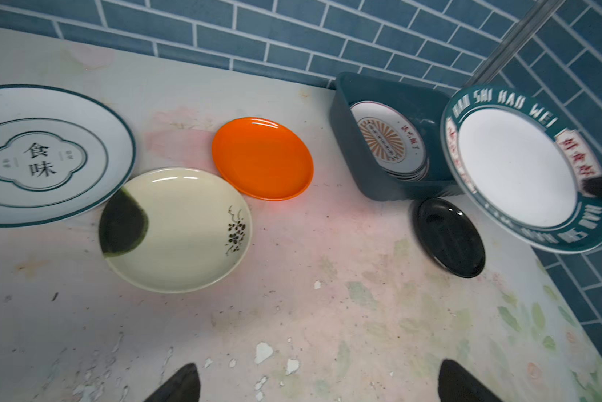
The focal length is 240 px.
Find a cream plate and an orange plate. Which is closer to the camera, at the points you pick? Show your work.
Cream plate: pixel (176, 223), depth ≈ 29.6 cm
Orange plate: pixel (263, 161), depth ≈ 38.2 cm
Comparison: 29.6 < 38.2
Closer: cream plate
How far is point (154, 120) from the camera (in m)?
0.350
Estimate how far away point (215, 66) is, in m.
0.469
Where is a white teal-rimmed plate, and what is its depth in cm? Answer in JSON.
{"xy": [520, 161], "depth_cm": 25.1}
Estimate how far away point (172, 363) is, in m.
0.235
